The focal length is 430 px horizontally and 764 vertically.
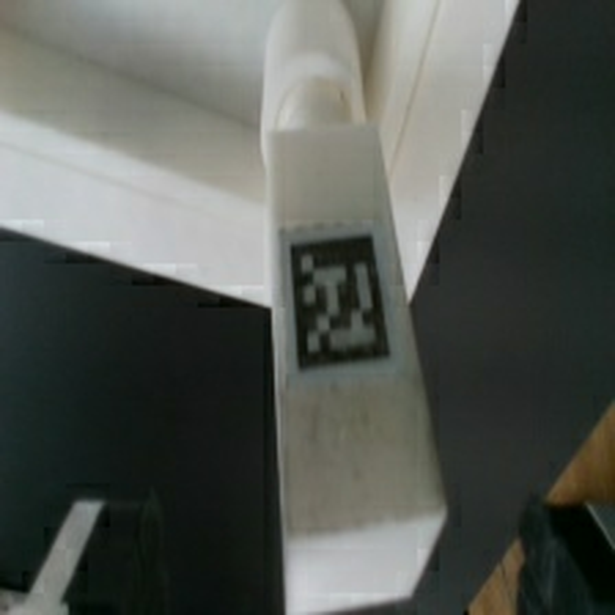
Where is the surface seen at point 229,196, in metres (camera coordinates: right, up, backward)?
(-0.027, 0.020, -0.144)

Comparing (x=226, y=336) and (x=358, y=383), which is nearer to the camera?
(x=358, y=383)

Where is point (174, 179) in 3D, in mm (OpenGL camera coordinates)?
(-45, 22, -141)

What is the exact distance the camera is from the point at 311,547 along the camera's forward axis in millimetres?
80

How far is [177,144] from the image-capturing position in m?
0.146

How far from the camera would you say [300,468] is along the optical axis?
8.4 cm

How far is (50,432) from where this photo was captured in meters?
0.239

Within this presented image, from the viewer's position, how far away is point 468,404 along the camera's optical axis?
0.236 metres

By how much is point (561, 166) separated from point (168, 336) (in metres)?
0.178

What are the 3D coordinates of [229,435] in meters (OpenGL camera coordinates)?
(-0.047, -0.042, -0.244)

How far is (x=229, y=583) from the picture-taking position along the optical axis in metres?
0.316

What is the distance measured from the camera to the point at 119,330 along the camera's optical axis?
208 millimetres

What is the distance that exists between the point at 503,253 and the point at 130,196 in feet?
0.503

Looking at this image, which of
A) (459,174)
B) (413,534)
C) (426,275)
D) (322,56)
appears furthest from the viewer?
(426,275)

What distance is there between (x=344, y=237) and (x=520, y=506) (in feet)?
0.764

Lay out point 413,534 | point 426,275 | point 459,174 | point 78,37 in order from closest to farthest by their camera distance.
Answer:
point 413,534 → point 78,37 → point 459,174 → point 426,275

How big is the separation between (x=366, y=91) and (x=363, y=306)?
2.73 inches

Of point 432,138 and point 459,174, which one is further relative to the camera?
point 459,174

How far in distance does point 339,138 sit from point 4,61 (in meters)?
0.111

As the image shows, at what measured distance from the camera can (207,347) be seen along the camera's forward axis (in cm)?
21.4

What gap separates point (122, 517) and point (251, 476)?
0.617 feet

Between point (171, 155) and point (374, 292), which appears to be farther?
point (171, 155)

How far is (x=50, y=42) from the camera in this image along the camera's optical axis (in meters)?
0.147
